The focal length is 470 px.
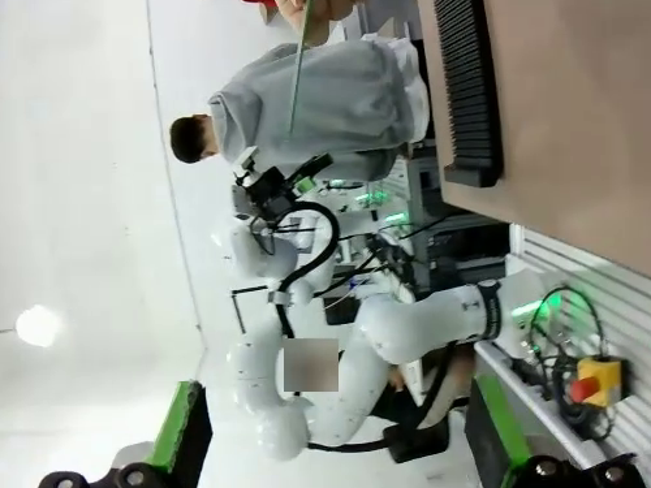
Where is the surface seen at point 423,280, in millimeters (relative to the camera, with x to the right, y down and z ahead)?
(447, 165, 2097)

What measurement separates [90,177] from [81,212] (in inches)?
16.01

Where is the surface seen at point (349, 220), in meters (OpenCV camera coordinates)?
(0.106, -0.104, 2.069)

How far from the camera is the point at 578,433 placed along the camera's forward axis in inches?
32.21

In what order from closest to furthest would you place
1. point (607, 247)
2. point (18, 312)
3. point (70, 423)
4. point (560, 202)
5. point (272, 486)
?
point (607, 247) < point (560, 202) < point (272, 486) < point (70, 423) < point (18, 312)

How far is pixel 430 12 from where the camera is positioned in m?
0.94

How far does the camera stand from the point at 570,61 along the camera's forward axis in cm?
51.5

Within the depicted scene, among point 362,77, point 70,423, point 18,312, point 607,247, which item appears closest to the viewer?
point 607,247

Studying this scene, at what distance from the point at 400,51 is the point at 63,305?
4.95m

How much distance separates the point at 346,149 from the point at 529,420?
0.97 m

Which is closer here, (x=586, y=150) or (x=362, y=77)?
(x=586, y=150)

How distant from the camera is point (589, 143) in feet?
1.70

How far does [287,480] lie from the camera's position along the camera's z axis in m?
3.21

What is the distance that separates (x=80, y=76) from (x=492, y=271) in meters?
4.40

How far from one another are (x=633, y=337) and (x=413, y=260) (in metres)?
1.42

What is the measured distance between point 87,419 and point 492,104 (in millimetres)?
4718

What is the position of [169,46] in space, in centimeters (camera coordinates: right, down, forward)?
(-159.1, -204.1, 435.5)

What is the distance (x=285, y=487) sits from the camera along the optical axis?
3.15 m

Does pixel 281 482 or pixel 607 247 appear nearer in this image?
pixel 607 247

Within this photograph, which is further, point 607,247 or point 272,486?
point 272,486

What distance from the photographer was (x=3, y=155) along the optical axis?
4267 mm

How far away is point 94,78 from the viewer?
14.129ft

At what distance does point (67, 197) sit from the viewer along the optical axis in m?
4.58
